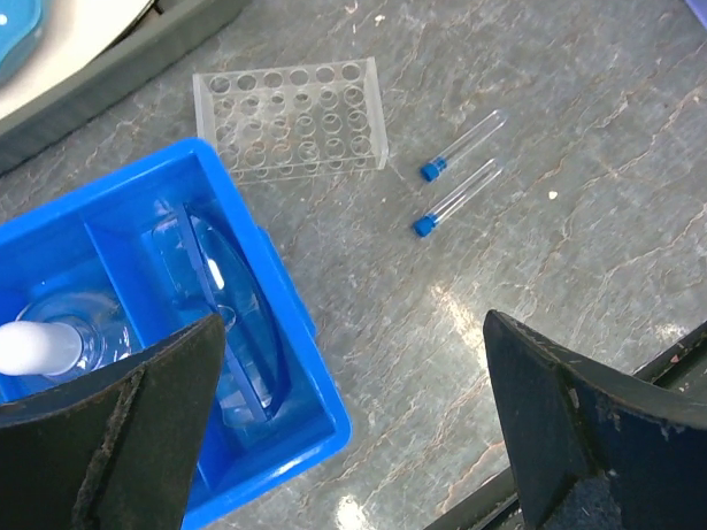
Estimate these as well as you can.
- What is the range offset of point (630, 338) behind point (202, 258)? Roughly is fine.
- 48 mm
- Tell me how far into the scene point (552, 254) sits, measured from the camera. Roughly is fine.
- 352 mm
- What depth does the camera see point (431, 79) at? Roughly is fine.
- 367 mm
